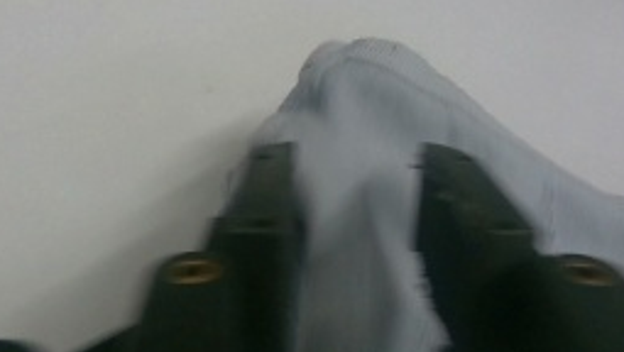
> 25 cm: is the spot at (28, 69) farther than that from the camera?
no
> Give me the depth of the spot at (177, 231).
17.3 cm
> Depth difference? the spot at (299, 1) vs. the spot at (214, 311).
18.9 cm
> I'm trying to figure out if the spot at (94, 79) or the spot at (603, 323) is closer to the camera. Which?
the spot at (603, 323)
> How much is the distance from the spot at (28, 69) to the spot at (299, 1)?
12.2 cm
